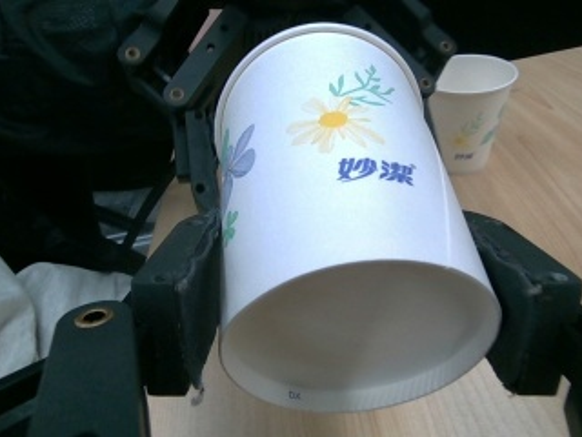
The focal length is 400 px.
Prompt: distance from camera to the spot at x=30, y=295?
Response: 30.6 centimeters.

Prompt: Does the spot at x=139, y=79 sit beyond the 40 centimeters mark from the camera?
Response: No.

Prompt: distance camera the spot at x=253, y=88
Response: 9.6 centimeters.

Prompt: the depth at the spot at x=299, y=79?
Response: 9.0 centimeters.

